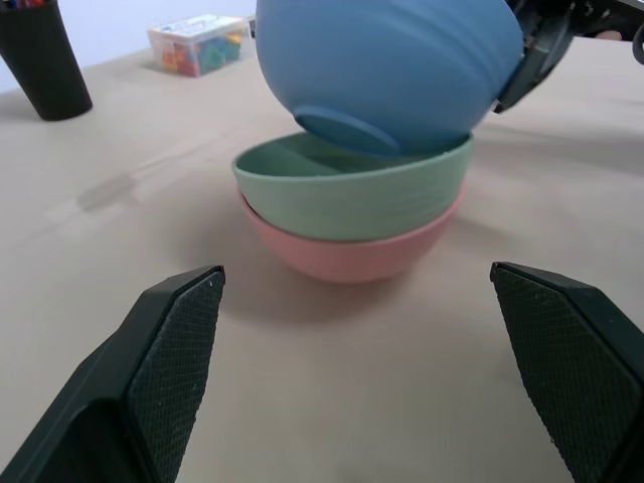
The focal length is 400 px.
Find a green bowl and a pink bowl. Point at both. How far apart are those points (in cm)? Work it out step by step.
Green bowl: at (318, 190), depth ≈ 17.6 cm
Pink bowl: at (352, 262), depth ≈ 20.4 cm
Offset across the image ≈ 3.7 cm
Depth offset = 20.4 - 17.6 = 2.8 cm
Distance = √(offset across the image² + depth offset²) = √(3.7² + 2.8²) = 4.6 cm
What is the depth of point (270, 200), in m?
0.193
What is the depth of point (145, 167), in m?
0.398
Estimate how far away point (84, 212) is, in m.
0.346
